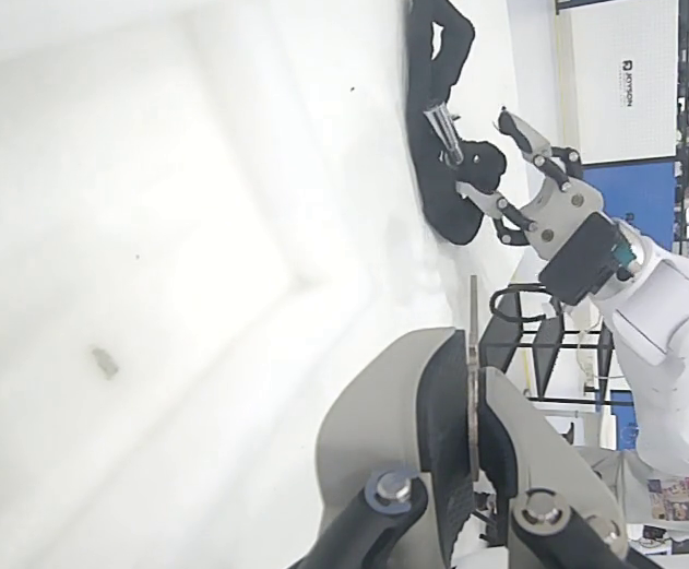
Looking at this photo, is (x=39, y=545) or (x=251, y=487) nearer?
(x=39, y=545)

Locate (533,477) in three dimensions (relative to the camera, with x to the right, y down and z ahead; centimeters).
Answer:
(3.4, 3.5, 8.9)

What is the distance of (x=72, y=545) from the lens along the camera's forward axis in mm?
192

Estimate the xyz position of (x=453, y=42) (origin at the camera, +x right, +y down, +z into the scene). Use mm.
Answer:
(86, -191, 429)

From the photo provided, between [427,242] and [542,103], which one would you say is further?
[542,103]

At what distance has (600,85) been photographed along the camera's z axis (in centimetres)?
343.5

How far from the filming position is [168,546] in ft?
0.739

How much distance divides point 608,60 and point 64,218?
3.950m

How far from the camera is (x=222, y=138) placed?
0.872 ft

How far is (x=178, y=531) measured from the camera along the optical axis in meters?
0.230

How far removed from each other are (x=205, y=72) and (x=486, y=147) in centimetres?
25.9

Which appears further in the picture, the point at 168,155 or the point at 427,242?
the point at 427,242

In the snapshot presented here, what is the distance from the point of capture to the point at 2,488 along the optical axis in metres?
0.173

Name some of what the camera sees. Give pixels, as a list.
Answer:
- key [473,315]

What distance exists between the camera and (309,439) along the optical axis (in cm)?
31.2

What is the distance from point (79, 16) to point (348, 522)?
204 mm

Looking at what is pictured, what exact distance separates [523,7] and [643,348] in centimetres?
308.3

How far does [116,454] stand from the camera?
0.680 ft
